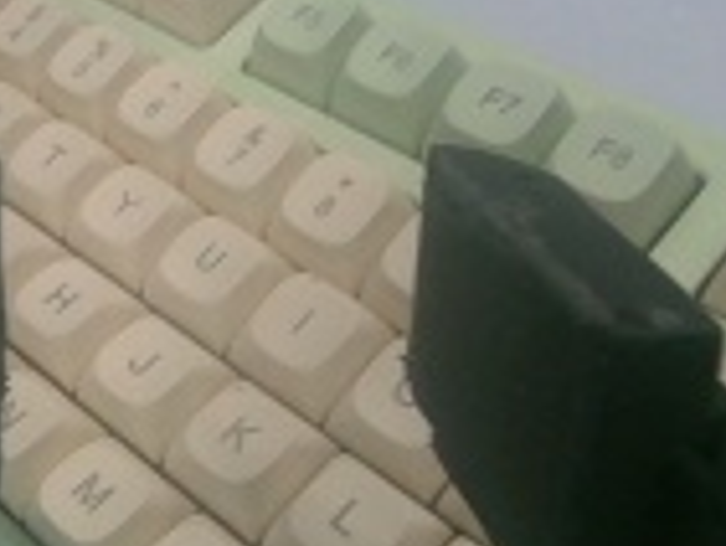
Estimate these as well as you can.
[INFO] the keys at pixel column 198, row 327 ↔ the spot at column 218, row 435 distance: 0.021 m
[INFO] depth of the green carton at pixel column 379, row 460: Green carton not found
